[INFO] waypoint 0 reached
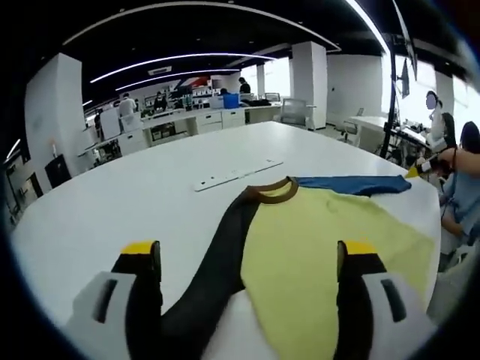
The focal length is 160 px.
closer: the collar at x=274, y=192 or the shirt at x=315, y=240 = The shirt.
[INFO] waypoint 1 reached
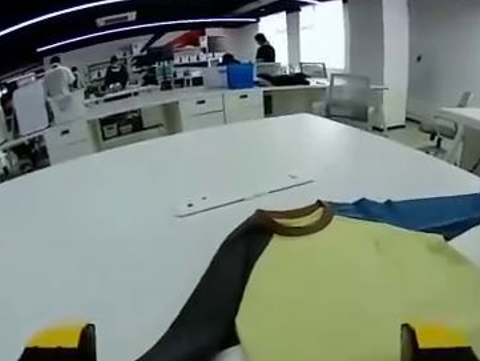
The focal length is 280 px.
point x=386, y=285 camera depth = 0.29 metres.
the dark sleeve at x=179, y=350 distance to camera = 0.22 metres.
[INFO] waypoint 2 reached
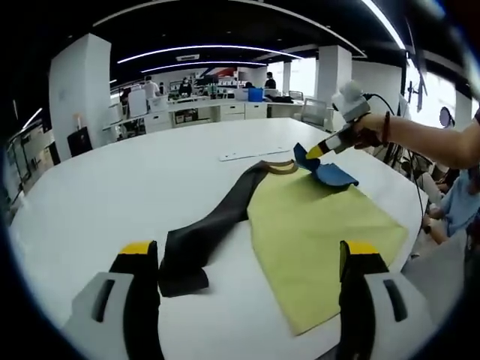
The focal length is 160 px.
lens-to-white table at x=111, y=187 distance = 0.39 metres.
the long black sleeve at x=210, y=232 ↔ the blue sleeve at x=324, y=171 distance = 0.40 metres.
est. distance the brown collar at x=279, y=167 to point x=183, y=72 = 6.73 metres.
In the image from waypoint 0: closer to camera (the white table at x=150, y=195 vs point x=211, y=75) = The white table at x=150, y=195.
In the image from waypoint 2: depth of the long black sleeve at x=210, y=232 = 0.24 metres.
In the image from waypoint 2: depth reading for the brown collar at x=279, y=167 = 0.48 metres.
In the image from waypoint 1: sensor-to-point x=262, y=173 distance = 0.63 metres.
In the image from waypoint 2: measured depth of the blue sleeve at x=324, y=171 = 0.47 metres.
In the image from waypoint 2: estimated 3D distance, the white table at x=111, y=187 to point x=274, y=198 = 0.52 metres.
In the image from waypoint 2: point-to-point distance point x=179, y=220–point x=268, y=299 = 0.23 metres.
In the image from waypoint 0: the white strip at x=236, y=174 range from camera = 0.46 metres.
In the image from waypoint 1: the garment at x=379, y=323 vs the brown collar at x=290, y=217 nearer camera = The garment.
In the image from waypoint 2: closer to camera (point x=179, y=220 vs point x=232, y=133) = Point x=179, y=220.
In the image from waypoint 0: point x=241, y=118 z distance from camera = 2.36 metres.
